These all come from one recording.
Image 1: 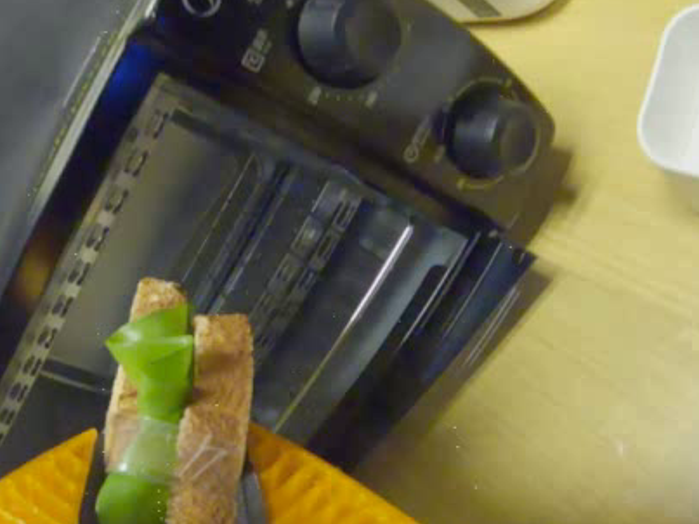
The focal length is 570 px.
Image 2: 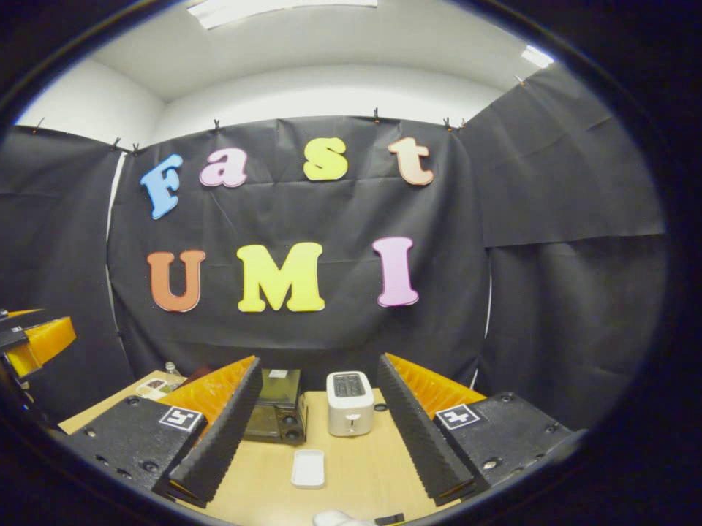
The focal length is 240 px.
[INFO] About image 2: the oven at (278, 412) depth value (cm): 42.4
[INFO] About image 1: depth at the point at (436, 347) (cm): 24.0
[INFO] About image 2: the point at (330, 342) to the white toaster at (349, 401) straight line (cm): 37.1
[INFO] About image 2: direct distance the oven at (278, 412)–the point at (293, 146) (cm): 115.5
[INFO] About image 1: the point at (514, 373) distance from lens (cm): 24.3
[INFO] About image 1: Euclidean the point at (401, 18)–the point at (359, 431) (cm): 20.3
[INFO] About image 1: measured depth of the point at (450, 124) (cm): 19.6
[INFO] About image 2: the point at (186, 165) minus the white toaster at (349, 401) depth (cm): 36.6
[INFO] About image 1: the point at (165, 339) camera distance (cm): 12.0
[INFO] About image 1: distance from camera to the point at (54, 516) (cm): 8.9
